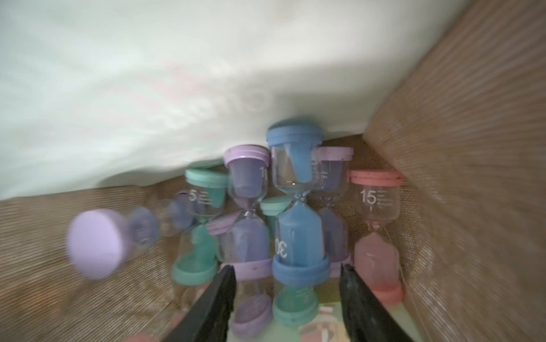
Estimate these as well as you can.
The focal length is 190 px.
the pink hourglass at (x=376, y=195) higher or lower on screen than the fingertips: Higher.
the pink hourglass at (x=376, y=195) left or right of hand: Right.
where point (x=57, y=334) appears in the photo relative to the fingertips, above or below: Below.
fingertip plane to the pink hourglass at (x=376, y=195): 6.2 cm.
